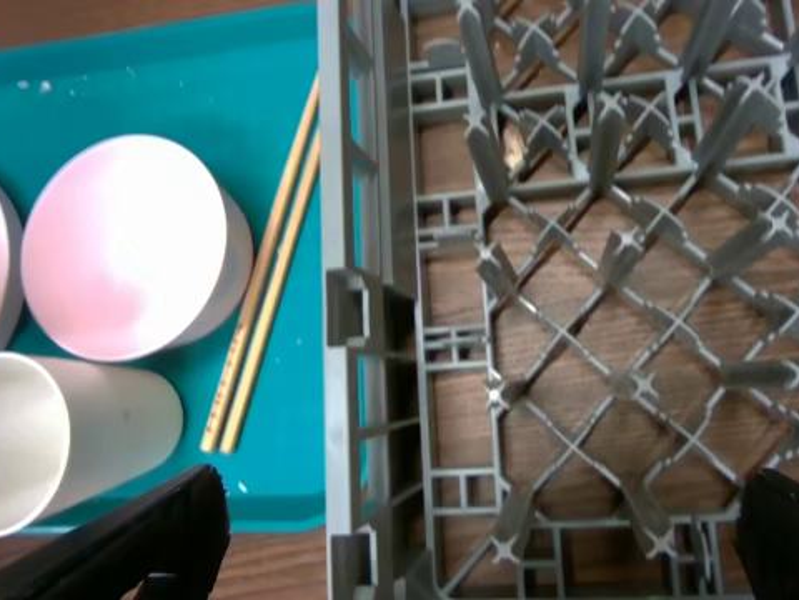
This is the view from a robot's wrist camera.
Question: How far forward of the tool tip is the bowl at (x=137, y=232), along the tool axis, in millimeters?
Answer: 221 mm.

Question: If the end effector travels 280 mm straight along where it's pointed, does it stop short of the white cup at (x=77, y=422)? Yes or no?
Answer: no

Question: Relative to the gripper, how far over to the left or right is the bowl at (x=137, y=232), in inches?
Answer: Roughly 8 in to the left for the bowl at (x=137, y=232).

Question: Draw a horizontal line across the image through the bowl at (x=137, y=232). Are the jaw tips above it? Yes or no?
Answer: No.

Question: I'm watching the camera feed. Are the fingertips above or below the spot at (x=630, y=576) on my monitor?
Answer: In the photo, the fingertips are above the spot at (x=630, y=576).

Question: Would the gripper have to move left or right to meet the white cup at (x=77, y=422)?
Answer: Left for the white cup at (x=77, y=422).

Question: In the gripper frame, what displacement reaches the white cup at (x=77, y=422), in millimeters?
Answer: In the end effector's own frame, reaching the white cup at (x=77, y=422) takes a move of 173 mm to the left, 72 mm down and 113 mm forward.

